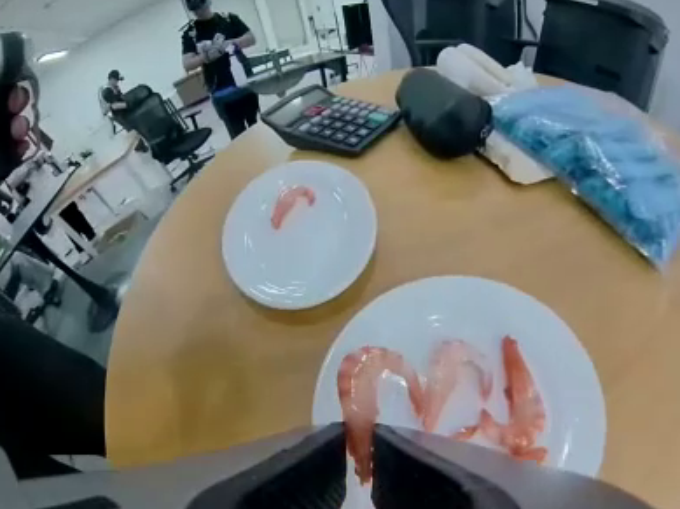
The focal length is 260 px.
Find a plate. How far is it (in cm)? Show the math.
Location: (296, 264)
Opposite edges: (227, 270), (369, 199)
Span in the image = √((369 − 227)² + (270 − 199)²) = 159 px
Physical span ≈ 12.2 cm
Depth = focal length × physical span / span in the image = 260 × 12.2 / 159 = 19.9 cm
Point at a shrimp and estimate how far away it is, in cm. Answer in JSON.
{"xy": [292, 195], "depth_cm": 22.7}
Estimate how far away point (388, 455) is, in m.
0.089
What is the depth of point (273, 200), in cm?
22.6
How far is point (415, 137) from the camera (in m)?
0.266
